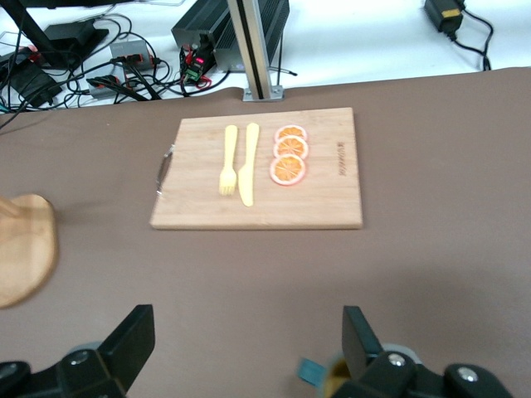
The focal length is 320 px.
Q: If I drew a straight line from the cutting board at pixel (323, 202) to the fork at pixel (227, 177), how long would it be in cm? Reply in plain English.
A: The Euclidean distance from the cutting board at pixel (323, 202) to the fork at pixel (227, 177) measures 16.3 cm.
Q: Looking at the picture, what's the actual width of the cutting board at pixel (323, 202) in cm? Reply in plain English.
A: Width-wise, the cutting board at pixel (323, 202) comes in at 32.5 cm.
Q: What's the range from the camera to the cutting board at pixel (323, 202) in cm? Reply in plain English.
A: The z-distance from the camera to the cutting board at pixel (323, 202) is 48.4 cm.
